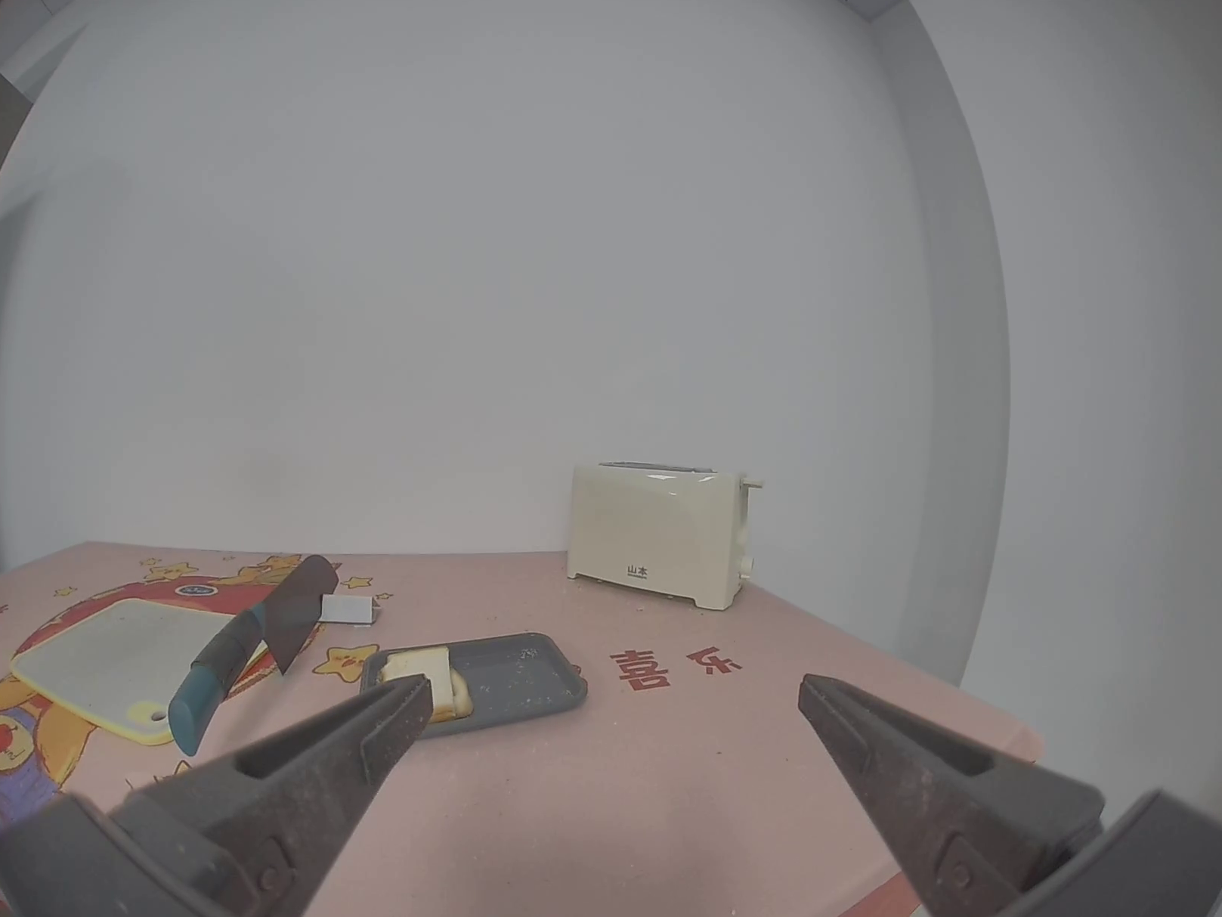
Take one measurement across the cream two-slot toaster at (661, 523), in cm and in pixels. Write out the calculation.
True span ≈ 15.3 cm
Opposite edges: (653, 591), (669, 467)
Span in pixels = sqrt((669 - 653)^2 + (591 - 467)^2) = 125 px
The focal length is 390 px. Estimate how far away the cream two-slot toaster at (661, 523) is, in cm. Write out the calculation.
Depth = focal length * true span / span in pixels = 390 * 15.3 / 125 = 47.7 cm
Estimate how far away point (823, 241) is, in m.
0.787
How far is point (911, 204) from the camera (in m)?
0.896
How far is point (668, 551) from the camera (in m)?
0.461
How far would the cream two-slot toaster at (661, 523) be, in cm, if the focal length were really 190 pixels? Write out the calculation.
Depth = focal length * true span / span in pixels = 190 * 15.3 / 125 = 23.3 cm
